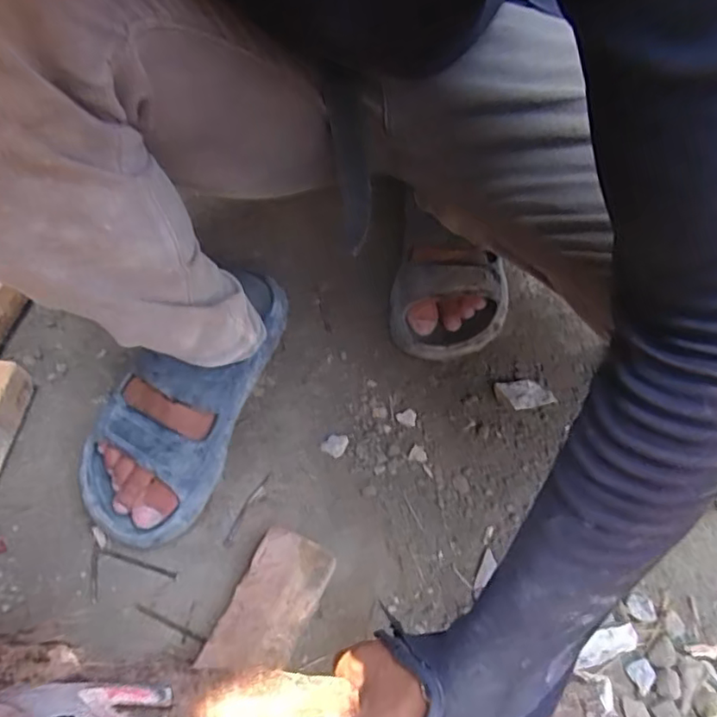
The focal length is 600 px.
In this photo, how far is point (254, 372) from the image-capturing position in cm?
56.7

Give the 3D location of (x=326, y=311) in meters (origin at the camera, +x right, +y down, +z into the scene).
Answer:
(-0.034, -0.050, 0.635)

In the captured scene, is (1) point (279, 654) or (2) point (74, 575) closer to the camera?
(1) point (279, 654)

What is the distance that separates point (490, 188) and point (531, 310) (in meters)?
0.279

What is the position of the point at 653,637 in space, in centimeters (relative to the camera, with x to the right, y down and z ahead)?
(23.6, 22.2, 47.3)

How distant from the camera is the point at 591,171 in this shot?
1.130ft

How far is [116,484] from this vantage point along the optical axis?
514 mm

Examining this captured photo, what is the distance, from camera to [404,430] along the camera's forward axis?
563 millimetres

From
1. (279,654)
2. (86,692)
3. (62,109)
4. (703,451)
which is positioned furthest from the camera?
(279,654)

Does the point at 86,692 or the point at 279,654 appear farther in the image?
the point at 279,654

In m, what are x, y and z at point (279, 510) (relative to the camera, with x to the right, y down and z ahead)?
(-0.070, 0.135, 0.532)

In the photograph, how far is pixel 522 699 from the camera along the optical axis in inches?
12.15

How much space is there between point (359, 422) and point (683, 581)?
310mm

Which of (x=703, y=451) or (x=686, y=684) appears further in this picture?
(x=686, y=684)

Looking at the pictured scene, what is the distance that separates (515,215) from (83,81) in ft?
0.877

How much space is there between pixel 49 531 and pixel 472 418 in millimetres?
394

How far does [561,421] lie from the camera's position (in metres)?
0.575

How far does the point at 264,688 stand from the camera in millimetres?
375

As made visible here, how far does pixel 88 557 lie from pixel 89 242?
0.352 m

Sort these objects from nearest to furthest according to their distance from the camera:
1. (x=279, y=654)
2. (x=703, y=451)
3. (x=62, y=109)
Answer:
(x=62, y=109) < (x=703, y=451) < (x=279, y=654)

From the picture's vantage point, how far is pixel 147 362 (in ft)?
1.664

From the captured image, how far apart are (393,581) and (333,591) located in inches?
1.99

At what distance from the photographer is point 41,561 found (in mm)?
511
